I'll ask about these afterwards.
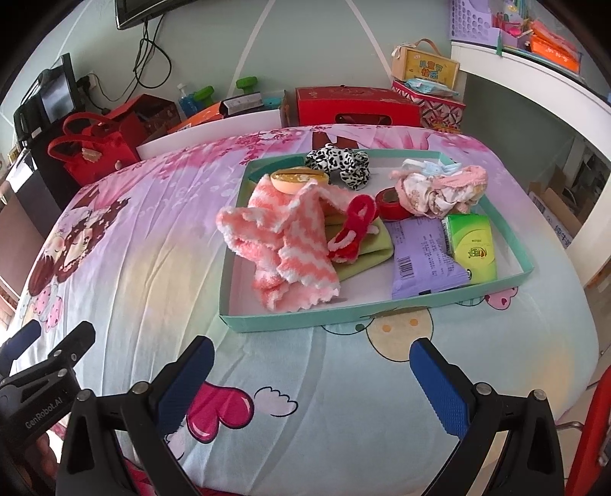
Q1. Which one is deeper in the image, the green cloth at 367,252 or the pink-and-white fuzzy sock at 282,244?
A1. the green cloth

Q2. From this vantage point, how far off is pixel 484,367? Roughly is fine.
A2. 138 mm

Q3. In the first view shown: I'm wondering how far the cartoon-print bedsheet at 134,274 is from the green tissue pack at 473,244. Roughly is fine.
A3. 353 mm

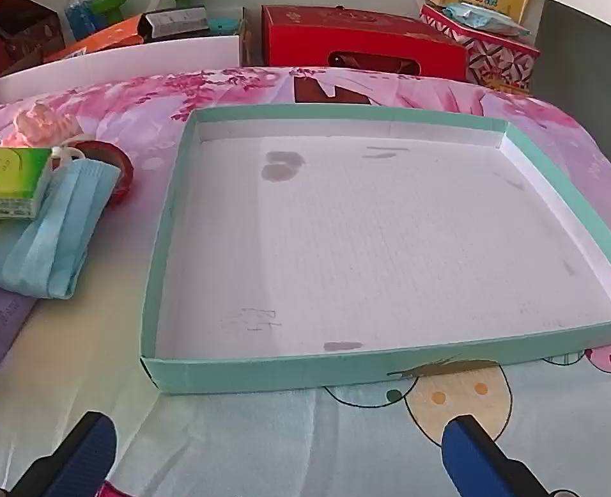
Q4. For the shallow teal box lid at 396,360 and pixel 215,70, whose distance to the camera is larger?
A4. pixel 215,70

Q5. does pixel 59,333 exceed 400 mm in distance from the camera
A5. no

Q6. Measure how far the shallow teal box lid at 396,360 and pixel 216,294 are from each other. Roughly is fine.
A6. 98 mm

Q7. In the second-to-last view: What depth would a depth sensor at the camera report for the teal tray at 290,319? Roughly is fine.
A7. 163 mm

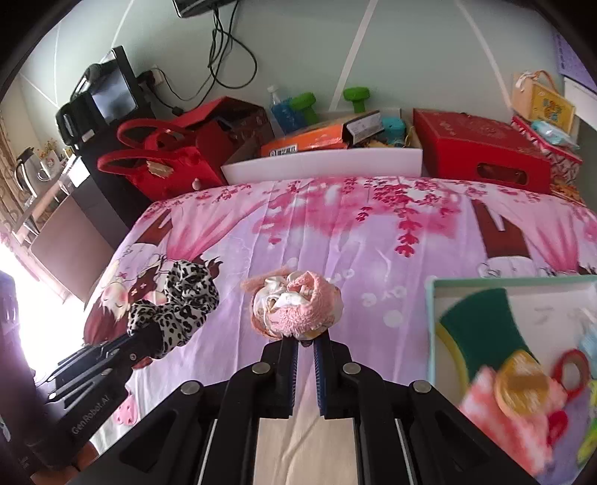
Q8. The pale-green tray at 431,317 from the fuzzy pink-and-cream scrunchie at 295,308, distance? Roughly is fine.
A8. 127 mm

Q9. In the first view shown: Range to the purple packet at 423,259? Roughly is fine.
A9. 165 mm

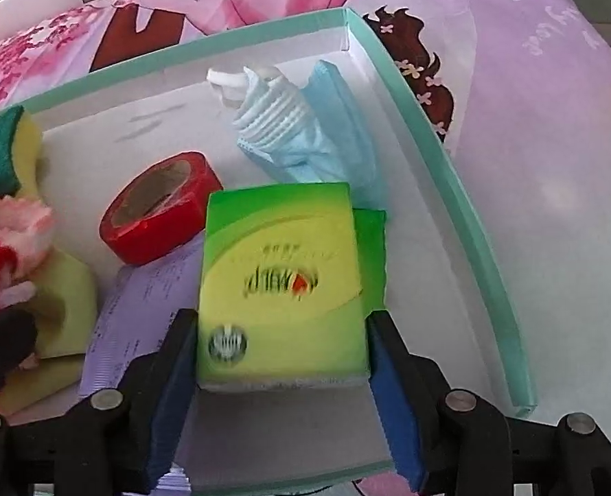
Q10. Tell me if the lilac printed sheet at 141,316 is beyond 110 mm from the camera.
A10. yes

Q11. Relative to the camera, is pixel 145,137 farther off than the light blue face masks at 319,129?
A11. yes

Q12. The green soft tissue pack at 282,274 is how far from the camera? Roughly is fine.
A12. 115 mm

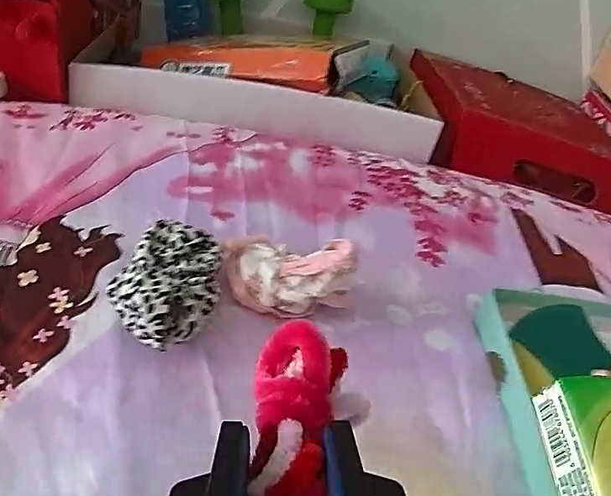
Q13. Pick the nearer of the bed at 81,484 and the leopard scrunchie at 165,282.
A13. the bed

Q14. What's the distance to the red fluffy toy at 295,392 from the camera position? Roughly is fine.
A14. 123 mm

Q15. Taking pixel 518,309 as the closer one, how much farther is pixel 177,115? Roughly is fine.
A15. 177 mm

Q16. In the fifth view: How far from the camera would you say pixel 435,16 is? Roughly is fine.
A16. 766 mm

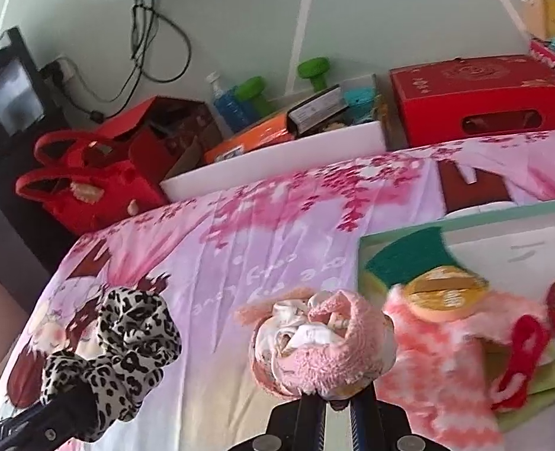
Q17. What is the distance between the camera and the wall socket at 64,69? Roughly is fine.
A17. 851 mm

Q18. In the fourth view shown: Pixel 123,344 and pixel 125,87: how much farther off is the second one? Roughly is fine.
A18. 105 mm

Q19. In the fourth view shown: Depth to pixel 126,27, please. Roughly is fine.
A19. 307 mm

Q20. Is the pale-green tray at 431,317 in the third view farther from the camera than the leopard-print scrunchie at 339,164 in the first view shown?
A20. no

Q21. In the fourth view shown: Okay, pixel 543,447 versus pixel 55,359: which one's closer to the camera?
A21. pixel 543,447

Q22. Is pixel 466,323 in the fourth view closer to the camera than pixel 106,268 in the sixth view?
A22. yes

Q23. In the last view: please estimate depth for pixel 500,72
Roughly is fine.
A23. 555 mm

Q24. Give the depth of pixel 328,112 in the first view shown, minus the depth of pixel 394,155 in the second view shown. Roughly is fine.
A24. 179 mm

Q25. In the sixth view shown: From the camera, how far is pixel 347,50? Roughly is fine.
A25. 744 mm

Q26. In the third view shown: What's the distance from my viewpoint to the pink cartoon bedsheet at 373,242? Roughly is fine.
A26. 266 mm

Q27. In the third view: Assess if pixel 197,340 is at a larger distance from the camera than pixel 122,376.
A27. yes

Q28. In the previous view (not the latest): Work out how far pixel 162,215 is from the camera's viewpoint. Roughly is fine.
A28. 369 mm

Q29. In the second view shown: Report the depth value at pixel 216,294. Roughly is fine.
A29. 199 mm

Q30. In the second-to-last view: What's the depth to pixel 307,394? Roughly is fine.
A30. 123 mm

